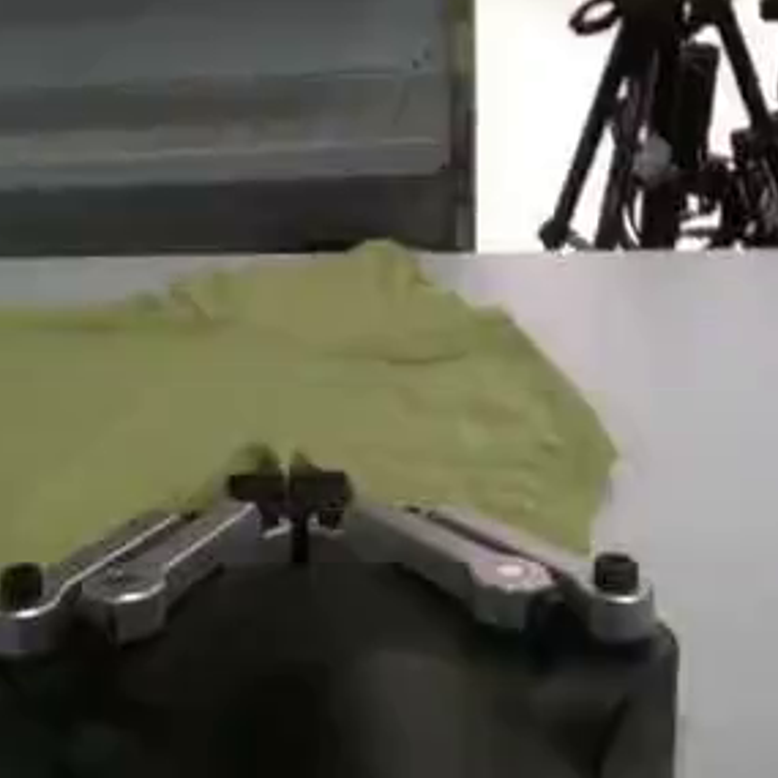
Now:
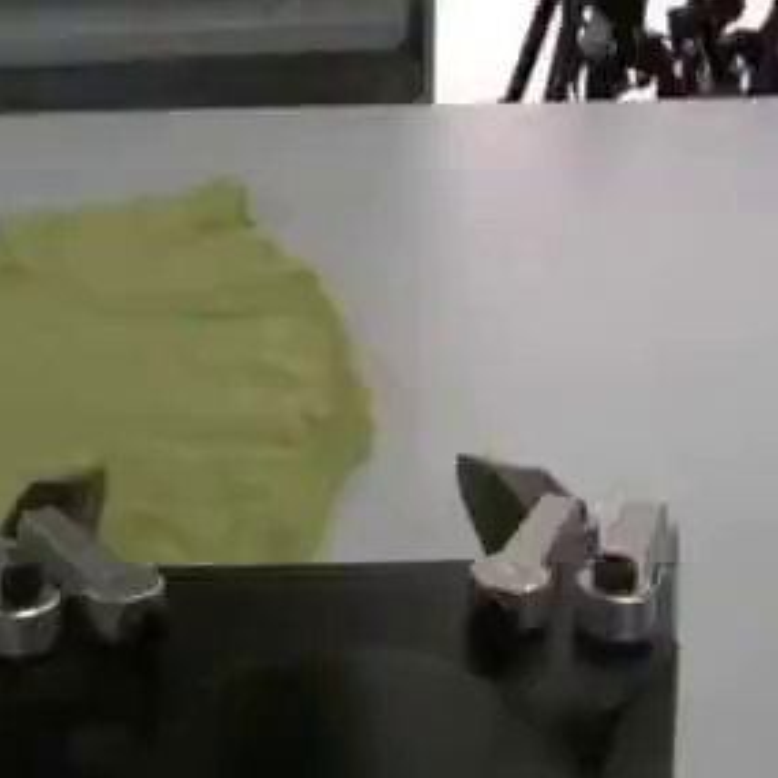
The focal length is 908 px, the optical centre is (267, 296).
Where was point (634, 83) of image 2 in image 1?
[697, 209]
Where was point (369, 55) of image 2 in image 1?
[412, 179]
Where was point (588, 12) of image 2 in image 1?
[643, 134]
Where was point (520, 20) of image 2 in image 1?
[566, 141]
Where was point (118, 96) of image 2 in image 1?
[145, 218]
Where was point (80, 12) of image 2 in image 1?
[105, 135]
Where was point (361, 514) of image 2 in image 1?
out of view
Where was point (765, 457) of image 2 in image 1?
out of view
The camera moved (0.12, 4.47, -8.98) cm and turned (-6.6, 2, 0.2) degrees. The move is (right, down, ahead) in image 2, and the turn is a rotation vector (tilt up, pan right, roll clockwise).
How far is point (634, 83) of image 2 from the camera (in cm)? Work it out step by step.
Same point in image 1: (697, 209)
Lens distortion: small
With the camera's turn undone = (697, 209) rotated by (6.6, -2, -0.2) degrees = (666, 103)
Disparity in x = 666 - 634 = 32 px
Pixels from centre = 666 - 267 = 399 px
Depth = (focal length × move right - pixels from centre × move ahead) / disparity = (908 × 0.12 - 399 × (-8.98)) / 32 = (108.96 - (-3583.02)) / 32 = 3691.98 / 32 = 115.4 cm
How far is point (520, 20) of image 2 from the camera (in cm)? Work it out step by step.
Same point in image 1: (566, 141)
Lens distortion: small
With the camera's turn undone = (566, 141) rotated by (6.6, -2, -0.2) degrees = (538, 32)
Disparity in x = 538 - 520 = 18 px
Pixels from centre = 538 - 267 = 271 px
Depth = (focal length × move right - pixels from centre × move ahead) / disparity = (908 × 0.12 - 271 × (-8.98)) / 18 = (108.96 - (-2433.58)) / 18 = 2542.54 / 18 = 141.3 cm
